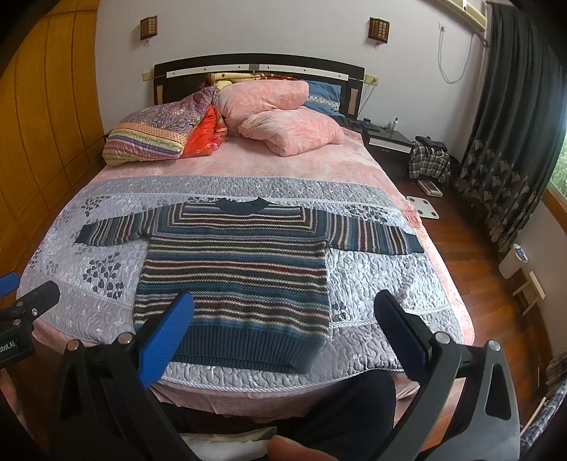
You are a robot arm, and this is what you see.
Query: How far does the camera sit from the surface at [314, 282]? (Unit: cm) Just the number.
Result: 53.3
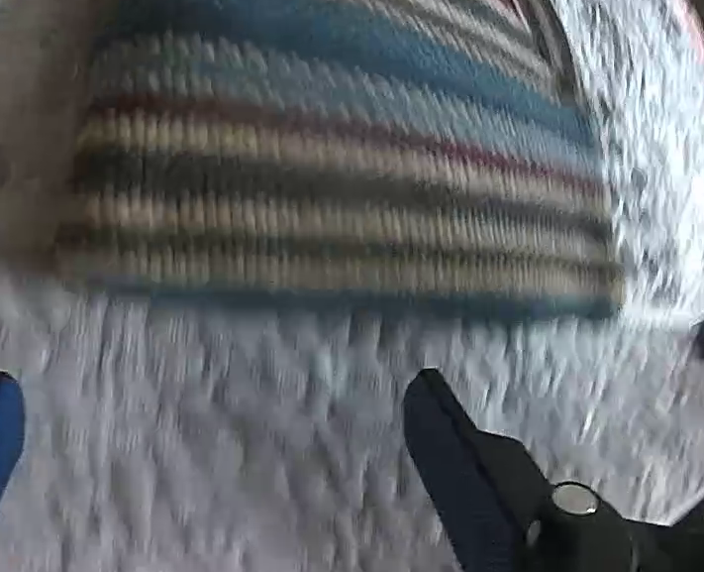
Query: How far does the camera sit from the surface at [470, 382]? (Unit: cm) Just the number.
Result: 24.5
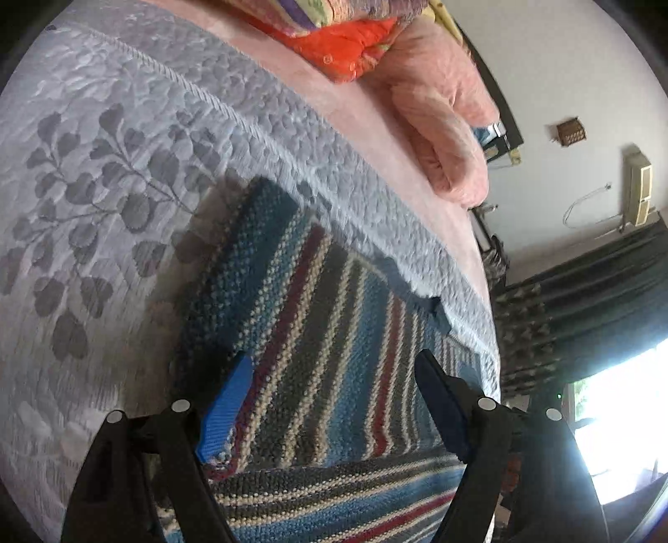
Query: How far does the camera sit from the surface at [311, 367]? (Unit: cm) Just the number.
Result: 15.1
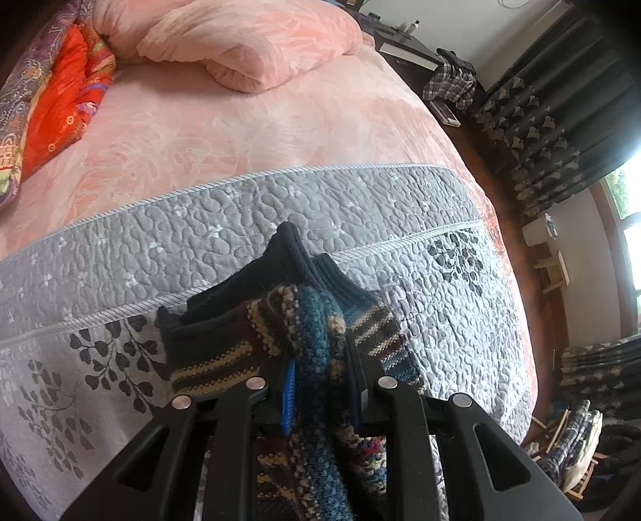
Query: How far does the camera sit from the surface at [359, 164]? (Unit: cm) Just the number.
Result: 41.1
